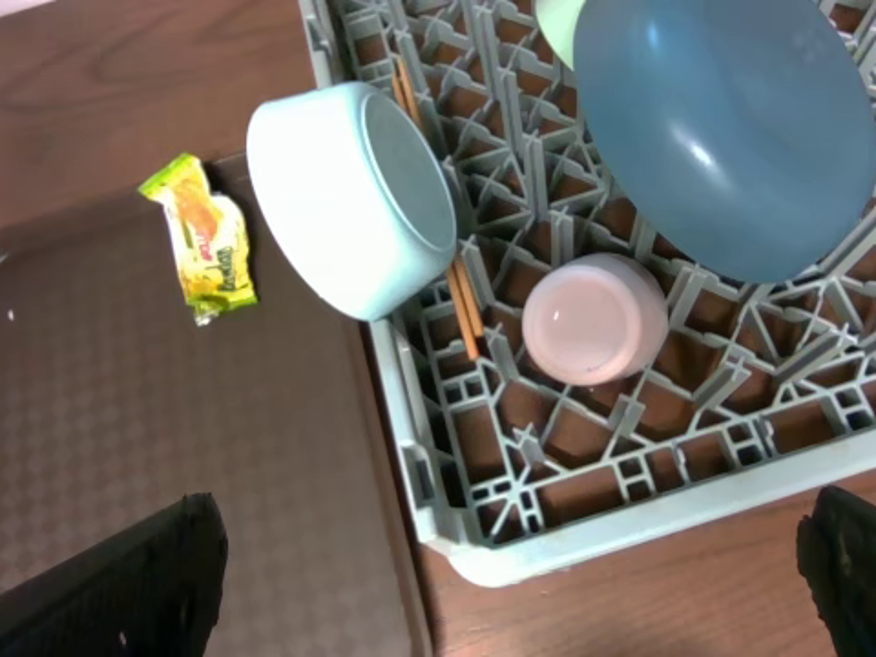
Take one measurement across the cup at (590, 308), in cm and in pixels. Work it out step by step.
Actual size ≈ 5.8 cm
Edge pixels: (575, 262), (613, 378)
Apparent size = √((613 - 575)² + (378 - 262)²) = 122 px
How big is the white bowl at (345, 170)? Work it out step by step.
Actual size ≈ 10.1 cm
Edge pixels: (297, 96), (410, 294)
Apparent size = √((410 - 297)² + (294 - 96)²) = 228 px
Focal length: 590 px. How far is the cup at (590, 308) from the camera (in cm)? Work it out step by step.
Depth = focal length · actual size / apparent size = 590 · 5.8 / 122 = 28.0 cm
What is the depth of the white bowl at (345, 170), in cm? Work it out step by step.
Depth = focal length · actual size / apparent size = 590 · 10.1 / 228 = 26.1 cm
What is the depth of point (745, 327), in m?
0.371
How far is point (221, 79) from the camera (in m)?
0.497
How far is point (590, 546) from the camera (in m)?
0.310
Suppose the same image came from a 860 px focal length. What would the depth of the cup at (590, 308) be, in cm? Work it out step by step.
Depth = focal length · actual size / apparent size = 860 · 5.8 / 122 = 40.9 cm
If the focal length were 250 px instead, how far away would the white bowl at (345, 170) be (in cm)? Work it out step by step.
Depth = focal length · actual size / apparent size = 250 · 10.1 / 228 = 11.1 cm
